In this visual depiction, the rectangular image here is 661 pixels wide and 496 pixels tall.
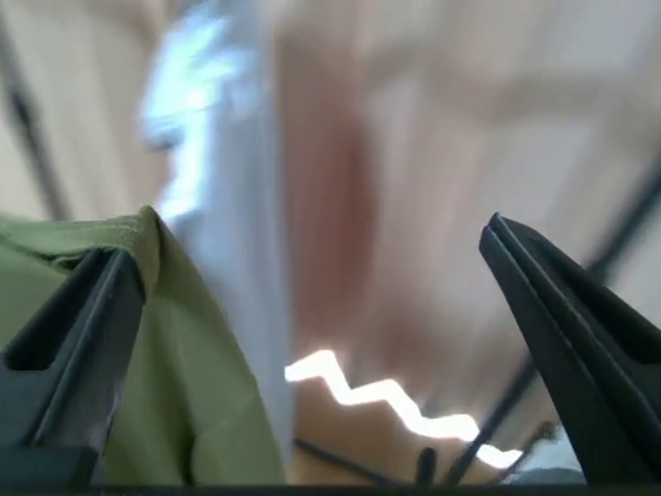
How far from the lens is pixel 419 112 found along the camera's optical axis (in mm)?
592

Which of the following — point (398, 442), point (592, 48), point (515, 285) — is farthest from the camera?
point (398, 442)

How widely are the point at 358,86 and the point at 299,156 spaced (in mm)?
156

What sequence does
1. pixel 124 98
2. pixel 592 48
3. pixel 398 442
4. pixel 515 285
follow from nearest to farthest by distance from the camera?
pixel 515 285 → pixel 592 48 → pixel 124 98 → pixel 398 442

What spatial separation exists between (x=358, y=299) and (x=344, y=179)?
29.0 centimetres

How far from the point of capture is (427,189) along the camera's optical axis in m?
0.674

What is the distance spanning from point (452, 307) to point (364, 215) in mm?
249

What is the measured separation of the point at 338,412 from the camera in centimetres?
106.0

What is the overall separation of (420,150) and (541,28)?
7.80 inches

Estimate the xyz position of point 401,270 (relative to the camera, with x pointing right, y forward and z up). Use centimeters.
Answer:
(12.4, 81.0, -4.1)

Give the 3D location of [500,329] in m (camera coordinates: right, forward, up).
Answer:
(0.306, 0.840, -0.149)

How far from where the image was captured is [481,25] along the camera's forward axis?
50.3 centimetres

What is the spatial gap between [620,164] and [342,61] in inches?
14.17

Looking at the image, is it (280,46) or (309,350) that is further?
(309,350)

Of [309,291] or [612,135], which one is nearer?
[612,135]

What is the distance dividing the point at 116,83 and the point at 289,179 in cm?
32.7

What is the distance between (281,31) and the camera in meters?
0.560

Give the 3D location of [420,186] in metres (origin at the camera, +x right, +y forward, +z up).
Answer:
(0.131, 0.674, 0.089)

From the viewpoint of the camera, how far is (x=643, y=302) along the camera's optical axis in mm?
704

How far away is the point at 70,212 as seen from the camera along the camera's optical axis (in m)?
0.999

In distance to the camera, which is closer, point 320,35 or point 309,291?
point 320,35

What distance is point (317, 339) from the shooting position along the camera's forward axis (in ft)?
3.465

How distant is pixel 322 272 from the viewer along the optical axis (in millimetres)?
876
